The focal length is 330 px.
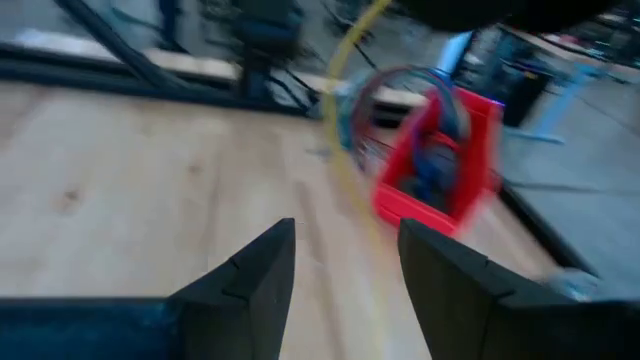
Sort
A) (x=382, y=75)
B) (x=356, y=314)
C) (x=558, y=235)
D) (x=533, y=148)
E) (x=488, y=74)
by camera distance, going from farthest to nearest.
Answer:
(x=488, y=74), (x=533, y=148), (x=382, y=75), (x=558, y=235), (x=356, y=314)

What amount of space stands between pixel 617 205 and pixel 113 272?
3174mm

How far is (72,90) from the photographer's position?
44.8 centimetres

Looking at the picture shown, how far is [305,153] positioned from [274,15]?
18.9 cm

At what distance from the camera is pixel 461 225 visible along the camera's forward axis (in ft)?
1.177

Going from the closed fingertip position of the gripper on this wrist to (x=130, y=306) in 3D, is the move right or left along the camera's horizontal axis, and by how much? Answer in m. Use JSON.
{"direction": "left", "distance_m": 0.031}

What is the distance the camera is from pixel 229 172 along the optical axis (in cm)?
39.5

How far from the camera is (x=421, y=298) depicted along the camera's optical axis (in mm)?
87

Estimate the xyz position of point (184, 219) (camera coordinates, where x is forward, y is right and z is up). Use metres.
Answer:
(0.323, -0.135, -0.041)

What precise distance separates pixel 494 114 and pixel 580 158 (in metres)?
3.161

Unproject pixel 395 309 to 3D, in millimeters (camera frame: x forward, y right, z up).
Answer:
(300, 72, -122)

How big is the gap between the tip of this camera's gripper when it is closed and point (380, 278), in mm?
235

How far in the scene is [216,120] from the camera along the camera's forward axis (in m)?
0.478

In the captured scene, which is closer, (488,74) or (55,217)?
(55,217)

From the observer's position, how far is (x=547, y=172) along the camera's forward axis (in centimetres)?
252.3

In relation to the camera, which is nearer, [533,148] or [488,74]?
[533,148]

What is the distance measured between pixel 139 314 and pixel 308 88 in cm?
56.8

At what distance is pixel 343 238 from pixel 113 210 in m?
0.233

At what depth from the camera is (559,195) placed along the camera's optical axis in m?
2.274

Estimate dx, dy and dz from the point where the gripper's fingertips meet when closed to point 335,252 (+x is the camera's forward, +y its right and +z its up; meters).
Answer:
(0.227, 0.007, -0.059)

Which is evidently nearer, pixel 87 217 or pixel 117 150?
pixel 87 217

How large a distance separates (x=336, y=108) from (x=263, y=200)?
258 millimetres

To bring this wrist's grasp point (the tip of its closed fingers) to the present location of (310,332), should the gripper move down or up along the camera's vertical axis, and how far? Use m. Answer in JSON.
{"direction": "down", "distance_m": 0.108}

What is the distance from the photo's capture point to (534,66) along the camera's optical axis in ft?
9.513

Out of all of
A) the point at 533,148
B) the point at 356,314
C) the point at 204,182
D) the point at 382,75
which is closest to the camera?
the point at 356,314

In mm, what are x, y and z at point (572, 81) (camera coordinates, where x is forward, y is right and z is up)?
(2790, 2229, 849)

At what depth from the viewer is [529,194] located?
219.4 cm
